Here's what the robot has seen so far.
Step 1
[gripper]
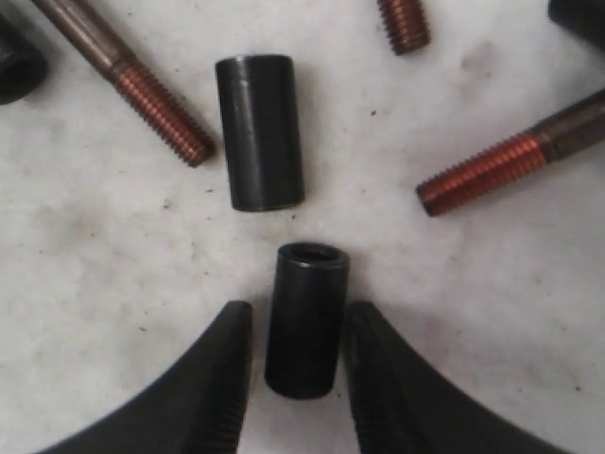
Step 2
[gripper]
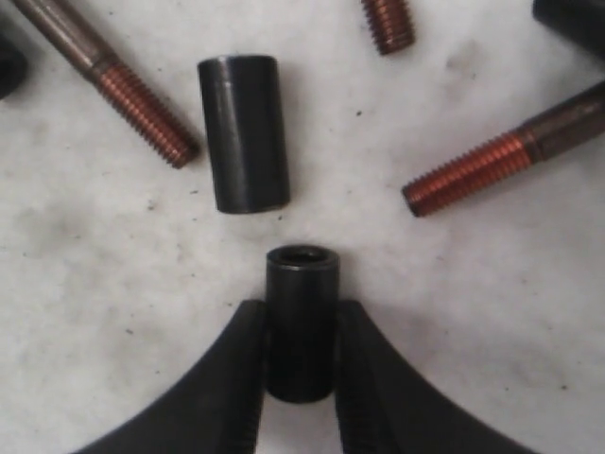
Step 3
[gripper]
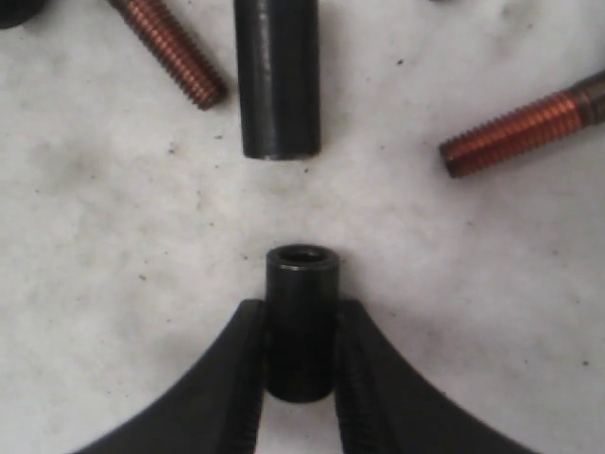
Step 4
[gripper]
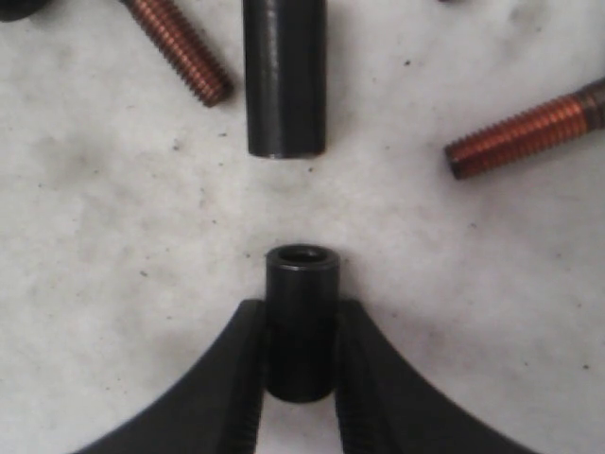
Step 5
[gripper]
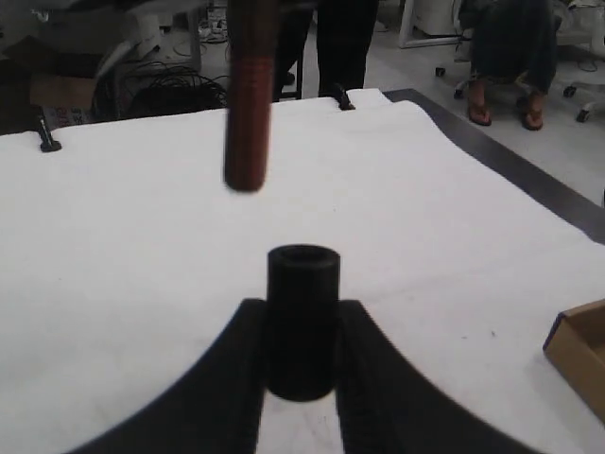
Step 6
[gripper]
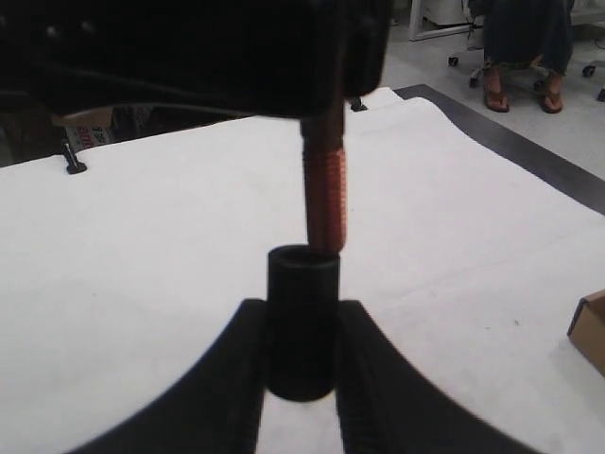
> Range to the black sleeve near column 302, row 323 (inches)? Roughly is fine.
4 in
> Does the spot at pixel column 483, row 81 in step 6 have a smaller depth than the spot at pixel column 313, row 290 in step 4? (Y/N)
N
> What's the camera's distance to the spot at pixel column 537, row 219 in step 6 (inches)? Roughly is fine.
19 in
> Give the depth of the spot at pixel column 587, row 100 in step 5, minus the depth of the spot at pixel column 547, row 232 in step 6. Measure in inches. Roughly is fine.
88 in
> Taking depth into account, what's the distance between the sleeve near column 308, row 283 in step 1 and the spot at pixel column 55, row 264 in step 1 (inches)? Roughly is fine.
3 in
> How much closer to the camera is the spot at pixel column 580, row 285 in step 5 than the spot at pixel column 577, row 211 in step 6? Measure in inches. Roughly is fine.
3 in
